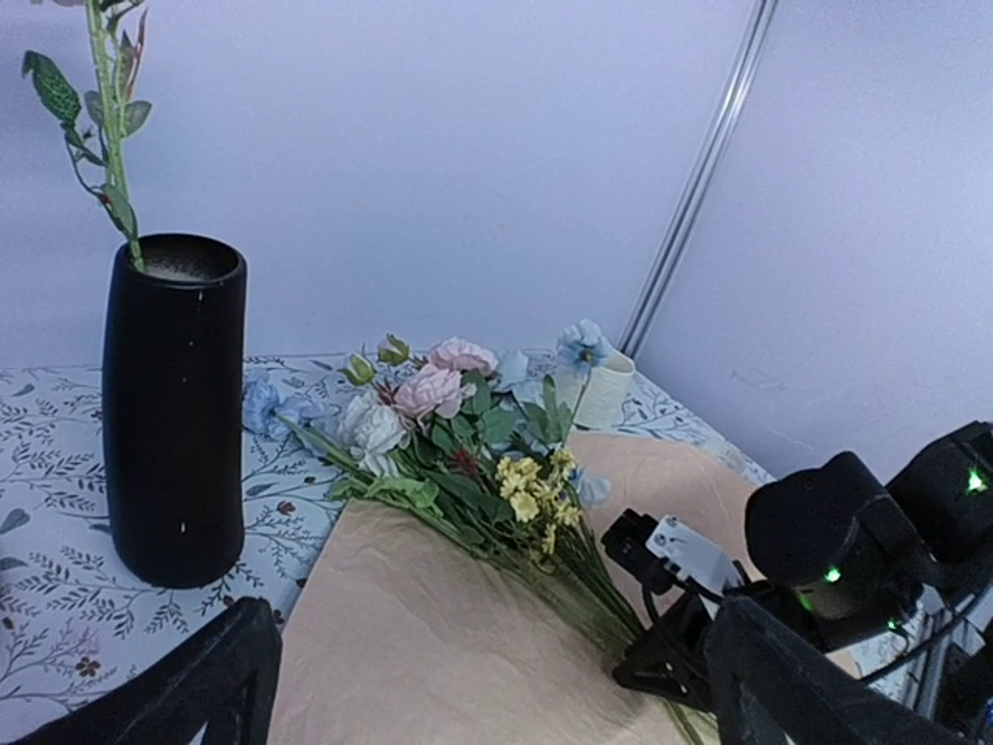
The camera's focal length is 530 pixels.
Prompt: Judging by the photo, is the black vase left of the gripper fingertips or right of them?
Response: left

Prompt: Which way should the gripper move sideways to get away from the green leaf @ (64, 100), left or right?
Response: right

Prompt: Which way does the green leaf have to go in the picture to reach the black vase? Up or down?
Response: down

